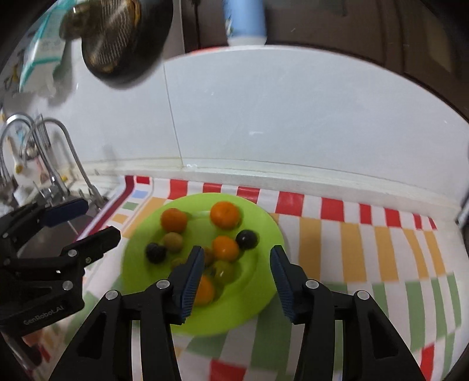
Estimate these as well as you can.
Which horizontal direction does the striped cloth at (388, 253) take toward the green plate at (241, 299) in this image, right or left? left
Direction check: does moving the striped cloth at (388, 253) to the dark round fruit at (246, 238) mean going left or right in the image? left
The striped cloth at (388, 253) stays where it is. Does the faucet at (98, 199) need to be moved left or right to reach it? right
With the gripper fingers opening to 5 cm, is the dark round fruit at (246, 238) narrow enough to fit between them? (yes/no) yes
Using the faucet as the origin, is the green plate at (241, 299) up or down along the image's vertical axis? down
